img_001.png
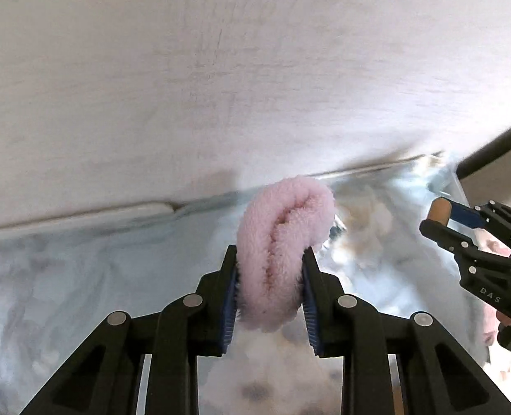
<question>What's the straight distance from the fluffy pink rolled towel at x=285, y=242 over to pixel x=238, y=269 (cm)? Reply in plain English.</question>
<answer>Close to 2.4 centimetres.</answer>
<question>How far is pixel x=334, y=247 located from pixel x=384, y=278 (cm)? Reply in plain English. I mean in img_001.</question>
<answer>Roughly 6.8 centimetres.</answer>
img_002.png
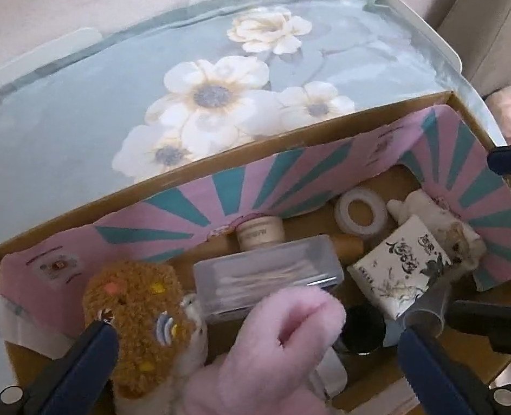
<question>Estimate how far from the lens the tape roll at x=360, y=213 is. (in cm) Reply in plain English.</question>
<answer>It's roughly 26.8 centimetres from the lens.</answer>
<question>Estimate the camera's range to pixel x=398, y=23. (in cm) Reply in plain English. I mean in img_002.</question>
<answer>It's roughly 39.6 centimetres from the lens.</answer>
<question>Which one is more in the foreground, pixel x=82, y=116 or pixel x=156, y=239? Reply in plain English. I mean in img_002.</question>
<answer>pixel x=156, y=239</answer>
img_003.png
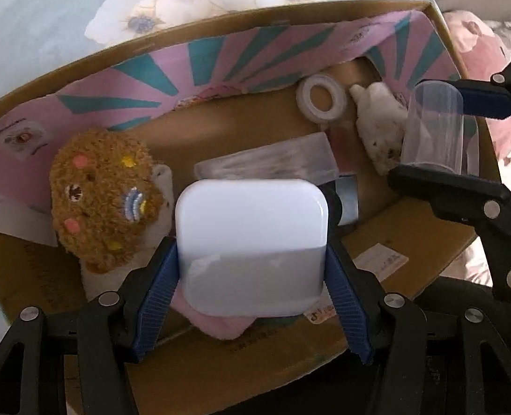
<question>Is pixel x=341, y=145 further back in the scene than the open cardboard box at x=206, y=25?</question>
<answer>Yes.</answer>
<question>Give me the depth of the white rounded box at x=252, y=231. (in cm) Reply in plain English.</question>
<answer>Roughly 11.0 centimetres from the viewpoint.</answer>
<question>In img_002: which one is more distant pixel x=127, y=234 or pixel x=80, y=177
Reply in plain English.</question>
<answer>It's pixel x=80, y=177.</answer>
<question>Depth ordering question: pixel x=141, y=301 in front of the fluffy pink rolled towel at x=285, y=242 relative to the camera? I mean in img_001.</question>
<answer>No.</answer>
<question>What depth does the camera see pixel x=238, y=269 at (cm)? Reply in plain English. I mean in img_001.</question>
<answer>I'd estimate 10.7 centimetres.</answer>
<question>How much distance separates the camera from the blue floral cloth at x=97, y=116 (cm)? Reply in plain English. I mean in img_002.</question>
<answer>Around 30.1 centimetres.</answer>
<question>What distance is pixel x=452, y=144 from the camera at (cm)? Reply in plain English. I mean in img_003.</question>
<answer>About 11.4 centimetres.</answer>
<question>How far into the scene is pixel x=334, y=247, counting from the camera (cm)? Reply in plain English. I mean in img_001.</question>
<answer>Maybe 24.0 centimetres.</answer>
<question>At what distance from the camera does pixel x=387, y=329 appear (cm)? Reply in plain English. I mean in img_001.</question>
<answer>About 6.6 centimetres.</answer>
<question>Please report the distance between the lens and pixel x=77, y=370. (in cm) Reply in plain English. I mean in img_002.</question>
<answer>Approximately 7.2 centimetres.</answer>
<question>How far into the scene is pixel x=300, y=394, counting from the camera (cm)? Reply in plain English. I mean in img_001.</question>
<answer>About 19.1 centimetres.</answer>
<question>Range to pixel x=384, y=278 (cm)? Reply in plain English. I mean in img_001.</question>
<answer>That's 23.5 centimetres.</answer>
